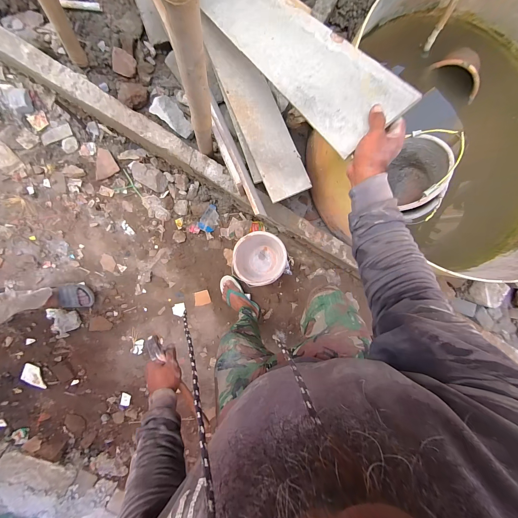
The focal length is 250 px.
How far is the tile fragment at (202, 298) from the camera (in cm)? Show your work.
Opposite edges: (194, 298), (210, 298)
True size ≈ 8.9 cm
Size in pixels = 210 - 194 = 16 px
Distance = focal length · true size / size in pixels = 250 · 8.9 / 16 = 139.1 cm
